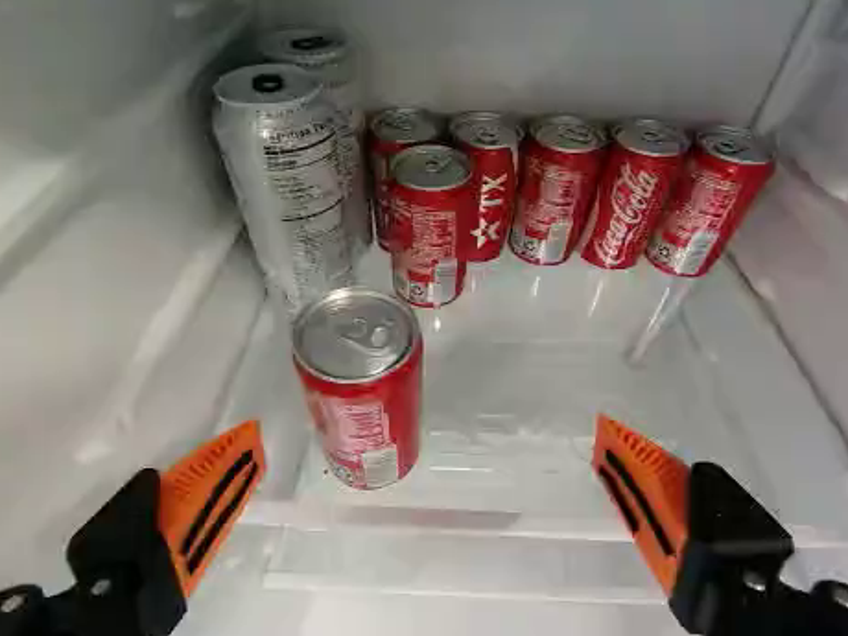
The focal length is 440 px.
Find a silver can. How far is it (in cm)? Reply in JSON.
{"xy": [273, 113], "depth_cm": 21.0}
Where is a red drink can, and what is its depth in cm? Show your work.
Position in the image: (646, 152)
Opposite edges: (617, 267), (655, 121)
Size in pixels = √((655 − 617)² + (267 − 121)²) = 151 px
True size ≈ 10.9 cm
Depth = focal length × true size ÷ size in pixels = 440 × 10.9 ÷ 151 = 31.8 cm
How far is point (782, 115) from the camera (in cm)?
31.1
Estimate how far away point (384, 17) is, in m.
0.271
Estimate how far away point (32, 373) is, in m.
0.147
